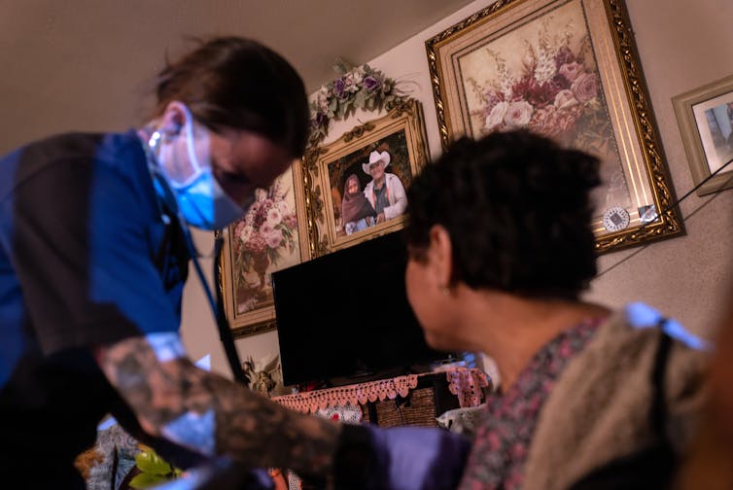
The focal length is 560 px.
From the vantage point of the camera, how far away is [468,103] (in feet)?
8.66

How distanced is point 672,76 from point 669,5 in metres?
0.30

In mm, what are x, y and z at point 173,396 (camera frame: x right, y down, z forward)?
(-231, 181, 672)

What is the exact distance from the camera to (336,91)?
313 cm

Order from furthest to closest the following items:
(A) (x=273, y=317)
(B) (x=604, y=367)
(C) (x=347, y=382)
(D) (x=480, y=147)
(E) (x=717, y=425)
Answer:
(A) (x=273, y=317)
(C) (x=347, y=382)
(D) (x=480, y=147)
(B) (x=604, y=367)
(E) (x=717, y=425)

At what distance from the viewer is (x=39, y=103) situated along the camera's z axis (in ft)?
10.5

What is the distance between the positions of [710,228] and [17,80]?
11.0 ft

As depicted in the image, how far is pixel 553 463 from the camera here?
504 millimetres

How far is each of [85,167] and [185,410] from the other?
13.9 inches

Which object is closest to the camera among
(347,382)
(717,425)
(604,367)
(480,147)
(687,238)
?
(717,425)

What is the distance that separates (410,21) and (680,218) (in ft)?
5.30

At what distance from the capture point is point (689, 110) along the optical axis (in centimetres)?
207

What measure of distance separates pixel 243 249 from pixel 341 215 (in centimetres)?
83

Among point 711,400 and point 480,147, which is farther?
point 480,147

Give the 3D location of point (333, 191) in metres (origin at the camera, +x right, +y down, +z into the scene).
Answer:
(-0.18, -0.30, 3.11)

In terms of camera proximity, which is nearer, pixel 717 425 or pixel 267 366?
pixel 717 425

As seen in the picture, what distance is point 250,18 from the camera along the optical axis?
2.77m

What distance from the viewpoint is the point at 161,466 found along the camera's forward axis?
1733 mm

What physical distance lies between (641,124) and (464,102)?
81 centimetres

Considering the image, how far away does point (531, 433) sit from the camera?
1.95 ft

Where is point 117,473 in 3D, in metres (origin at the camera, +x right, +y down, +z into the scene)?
(-1.26, 1.15, 2.83)

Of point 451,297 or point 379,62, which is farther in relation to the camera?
point 379,62

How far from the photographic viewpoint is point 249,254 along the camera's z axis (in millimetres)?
3494
